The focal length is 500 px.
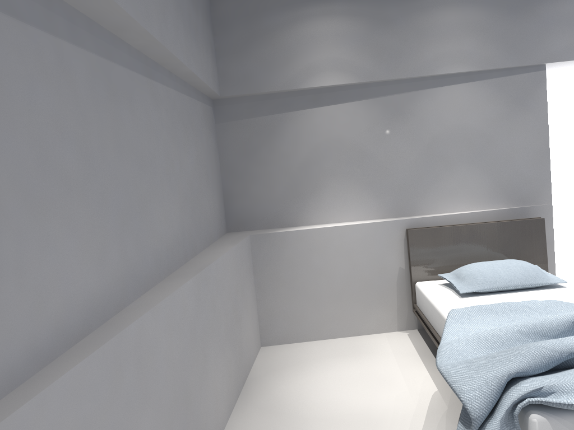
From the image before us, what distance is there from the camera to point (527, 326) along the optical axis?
2.29 m

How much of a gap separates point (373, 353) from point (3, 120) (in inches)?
116

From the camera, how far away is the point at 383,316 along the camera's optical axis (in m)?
3.97

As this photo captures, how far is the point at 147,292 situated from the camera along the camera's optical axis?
7.09 ft

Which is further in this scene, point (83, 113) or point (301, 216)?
point (301, 216)

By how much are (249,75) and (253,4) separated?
54 cm

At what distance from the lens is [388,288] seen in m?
3.95

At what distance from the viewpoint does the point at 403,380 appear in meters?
3.10

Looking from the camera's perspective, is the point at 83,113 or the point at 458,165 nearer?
the point at 83,113

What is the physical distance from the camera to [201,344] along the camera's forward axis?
2439 mm

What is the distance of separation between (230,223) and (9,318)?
2.93m

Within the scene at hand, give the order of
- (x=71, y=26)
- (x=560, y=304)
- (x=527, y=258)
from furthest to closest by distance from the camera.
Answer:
(x=527, y=258) → (x=560, y=304) → (x=71, y=26)

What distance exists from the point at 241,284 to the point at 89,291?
72.5 inches

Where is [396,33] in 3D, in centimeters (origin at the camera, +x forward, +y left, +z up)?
(386, -85, 141)

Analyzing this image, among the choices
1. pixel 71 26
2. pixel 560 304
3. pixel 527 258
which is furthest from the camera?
pixel 527 258

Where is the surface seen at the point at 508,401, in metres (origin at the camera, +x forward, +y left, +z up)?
(1.82, -0.81, -0.68)

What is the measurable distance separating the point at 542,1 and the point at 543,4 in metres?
0.02

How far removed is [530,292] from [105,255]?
8.86ft

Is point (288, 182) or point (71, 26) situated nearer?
point (71, 26)

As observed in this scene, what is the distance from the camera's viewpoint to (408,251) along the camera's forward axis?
3909 millimetres

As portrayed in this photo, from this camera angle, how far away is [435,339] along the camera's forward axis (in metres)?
3.26

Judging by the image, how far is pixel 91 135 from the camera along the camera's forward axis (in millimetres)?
1764

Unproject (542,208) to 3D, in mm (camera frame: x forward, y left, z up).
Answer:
(3973, -2045, 52)
